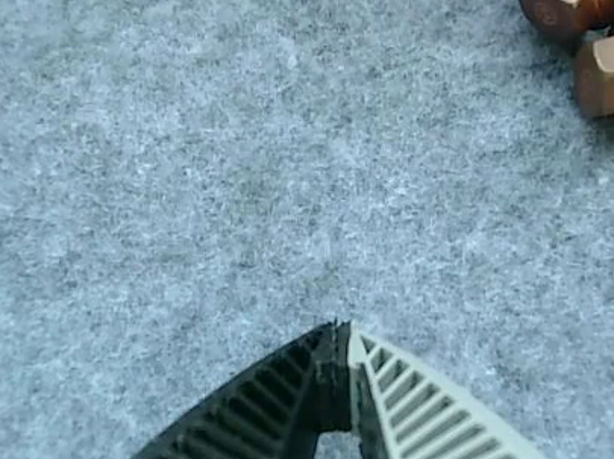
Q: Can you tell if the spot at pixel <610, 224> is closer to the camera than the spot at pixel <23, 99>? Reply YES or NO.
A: YES
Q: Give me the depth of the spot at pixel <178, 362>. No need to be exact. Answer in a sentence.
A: The distance between the lens and the spot at pixel <178, 362> is 14 cm.
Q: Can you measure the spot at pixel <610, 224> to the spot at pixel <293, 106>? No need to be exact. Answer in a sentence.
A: The distance of the spot at pixel <610, 224> from the spot at pixel <293, 106> is about 7 cm.
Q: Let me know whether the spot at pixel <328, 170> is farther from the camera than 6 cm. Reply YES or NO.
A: YES
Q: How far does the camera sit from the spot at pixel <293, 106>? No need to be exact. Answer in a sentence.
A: The spot at pixel <293, 106> is at a depth of 14 cm.
